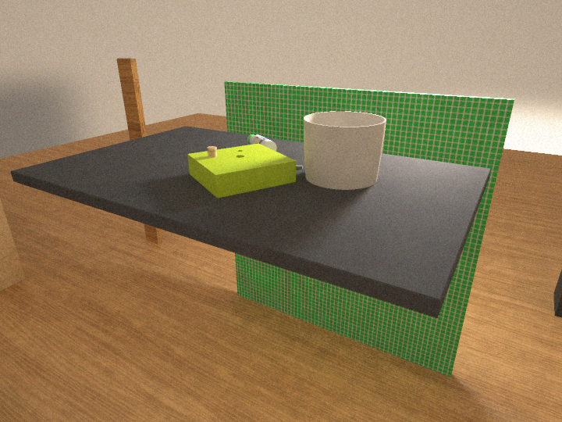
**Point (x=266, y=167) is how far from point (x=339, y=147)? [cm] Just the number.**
16

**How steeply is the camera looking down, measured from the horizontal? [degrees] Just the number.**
24

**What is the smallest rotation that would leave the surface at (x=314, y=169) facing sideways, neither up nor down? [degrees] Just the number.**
4

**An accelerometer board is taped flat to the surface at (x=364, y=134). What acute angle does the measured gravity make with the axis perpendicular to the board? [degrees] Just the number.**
89

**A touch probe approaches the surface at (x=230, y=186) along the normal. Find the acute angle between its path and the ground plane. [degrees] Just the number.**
0

